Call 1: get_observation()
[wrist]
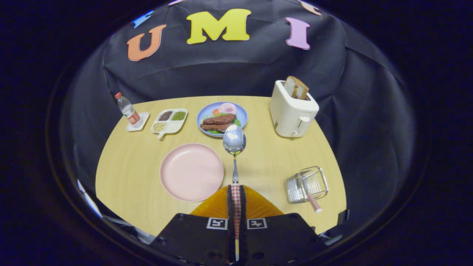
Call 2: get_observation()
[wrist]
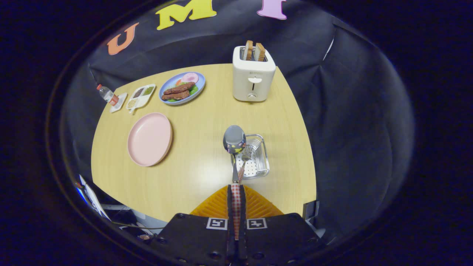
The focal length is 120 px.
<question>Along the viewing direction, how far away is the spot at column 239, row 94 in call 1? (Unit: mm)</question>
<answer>Along the camera's viewing axis, the spot at column 239, row 94 in call 1 is 760 millimetres out.</answer>
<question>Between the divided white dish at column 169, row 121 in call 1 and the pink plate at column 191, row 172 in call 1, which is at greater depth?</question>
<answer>Of the divided white dish at column 169, row 121 in call 1 and the pink plate at column 191, row 172 in call 1, the more remote from the camera is the divided white dish.</answer>
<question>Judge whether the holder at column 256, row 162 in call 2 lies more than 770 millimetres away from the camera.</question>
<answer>No</answer>
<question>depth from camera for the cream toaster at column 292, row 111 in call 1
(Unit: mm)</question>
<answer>From where the picture was taken, the cream toaster at column 292, row 111 in call 1 is about 340 millimetres away.</answer>
